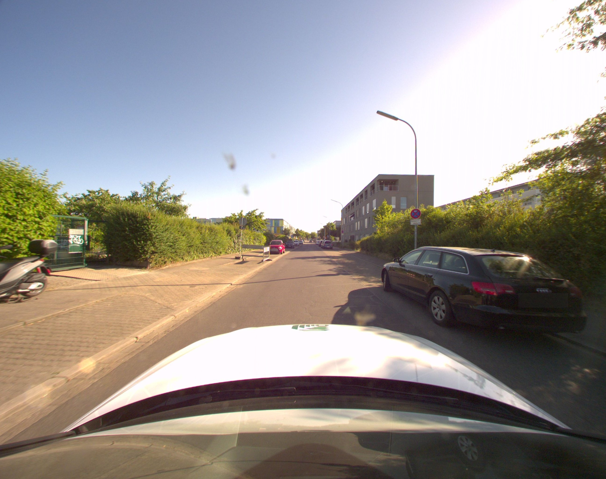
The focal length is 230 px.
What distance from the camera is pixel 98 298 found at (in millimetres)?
5160

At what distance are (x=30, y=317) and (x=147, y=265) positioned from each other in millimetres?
6128

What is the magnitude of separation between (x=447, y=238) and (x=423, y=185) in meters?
42.2

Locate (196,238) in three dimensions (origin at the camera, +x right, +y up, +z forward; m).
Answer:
(-6.37, -0.02, 13.10)

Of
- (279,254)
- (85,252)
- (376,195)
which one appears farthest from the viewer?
(376,195)

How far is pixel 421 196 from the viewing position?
47185 millimetres

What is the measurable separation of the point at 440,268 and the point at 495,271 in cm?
96

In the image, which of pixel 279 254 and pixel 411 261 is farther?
pixel 279 254

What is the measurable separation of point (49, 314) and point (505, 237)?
11.8m

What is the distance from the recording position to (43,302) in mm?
4716

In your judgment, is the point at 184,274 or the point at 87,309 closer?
the point at 87,309

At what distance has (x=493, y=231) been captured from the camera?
8359 mm

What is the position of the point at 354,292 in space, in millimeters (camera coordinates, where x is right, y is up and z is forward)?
(1407, -1581, 6751)

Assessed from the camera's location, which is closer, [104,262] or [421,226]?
[104,262]

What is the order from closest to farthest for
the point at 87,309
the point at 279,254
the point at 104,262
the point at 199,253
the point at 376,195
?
the point at 87,309 < the point at 104,262 < the point at 199,253 < the point at 279,254 < the point at 376,195

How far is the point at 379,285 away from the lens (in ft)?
26.1

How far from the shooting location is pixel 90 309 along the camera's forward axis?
4.53 meters

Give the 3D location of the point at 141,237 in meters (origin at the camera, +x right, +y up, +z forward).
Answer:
(-6.98, 0.03, 9.54)

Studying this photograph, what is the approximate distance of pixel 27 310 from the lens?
4.25 metres

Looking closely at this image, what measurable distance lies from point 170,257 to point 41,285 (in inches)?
238

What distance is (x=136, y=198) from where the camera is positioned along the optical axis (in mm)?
12916

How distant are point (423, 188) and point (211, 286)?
49756mm

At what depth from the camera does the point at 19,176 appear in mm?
5179
